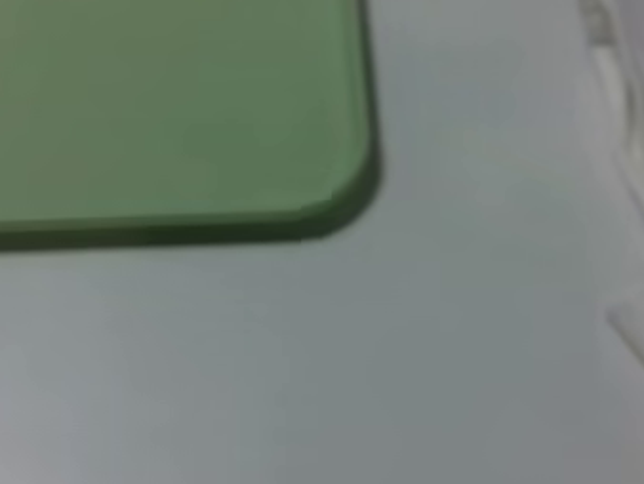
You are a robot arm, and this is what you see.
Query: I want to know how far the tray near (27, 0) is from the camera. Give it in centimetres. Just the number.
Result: 46.3
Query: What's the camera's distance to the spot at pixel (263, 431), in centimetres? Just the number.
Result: 37.5
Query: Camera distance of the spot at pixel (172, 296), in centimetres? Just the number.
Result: 39.9
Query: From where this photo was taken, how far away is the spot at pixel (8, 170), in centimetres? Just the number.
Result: 42.1
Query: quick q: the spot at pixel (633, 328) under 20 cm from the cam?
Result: no
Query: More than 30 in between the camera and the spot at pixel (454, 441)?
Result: no
